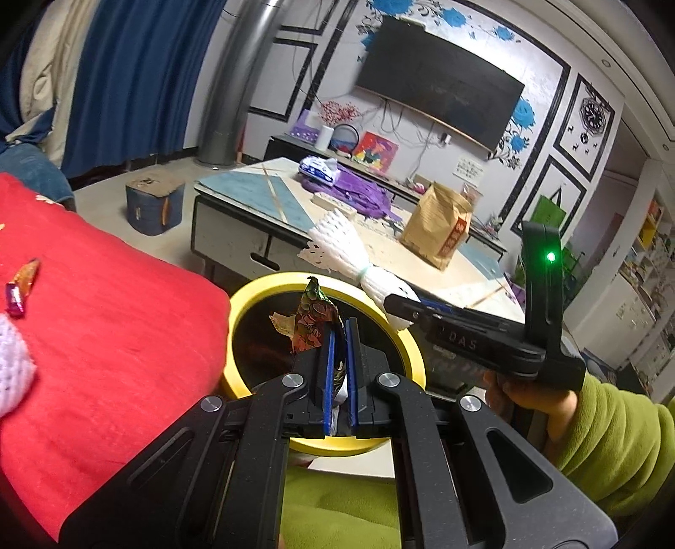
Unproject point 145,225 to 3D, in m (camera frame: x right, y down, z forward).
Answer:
(-0.950, -0.214, 1.016)

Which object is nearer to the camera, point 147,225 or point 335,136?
point 147,225

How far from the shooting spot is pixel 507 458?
0.141 ft

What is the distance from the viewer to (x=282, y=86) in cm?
188.7

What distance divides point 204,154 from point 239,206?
1.772 m

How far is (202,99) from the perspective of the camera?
1.735 m

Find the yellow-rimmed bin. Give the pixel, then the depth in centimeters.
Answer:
(249, 308), 33.2 centimeters

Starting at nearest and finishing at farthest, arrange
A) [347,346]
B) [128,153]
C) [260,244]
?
[347,346]
[260,244]
[128,153]

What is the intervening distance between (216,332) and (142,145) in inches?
82.57

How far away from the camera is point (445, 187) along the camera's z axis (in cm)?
76.2

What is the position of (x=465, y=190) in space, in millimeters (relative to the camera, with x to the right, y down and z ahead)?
(1065, -654, 1919)

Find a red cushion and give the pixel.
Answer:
[105,338]

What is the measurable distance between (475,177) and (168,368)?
7.484 ft

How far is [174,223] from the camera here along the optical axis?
1.159 m

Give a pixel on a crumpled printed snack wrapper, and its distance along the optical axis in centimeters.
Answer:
[312, 320], 12.7 centimeters

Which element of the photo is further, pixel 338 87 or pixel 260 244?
pixel 338 87

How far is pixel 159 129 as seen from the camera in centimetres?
149.3

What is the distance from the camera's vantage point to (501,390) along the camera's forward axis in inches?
6.00

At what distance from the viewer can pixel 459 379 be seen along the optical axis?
0.837 meters

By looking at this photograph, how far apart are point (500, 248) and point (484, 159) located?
75.4cm
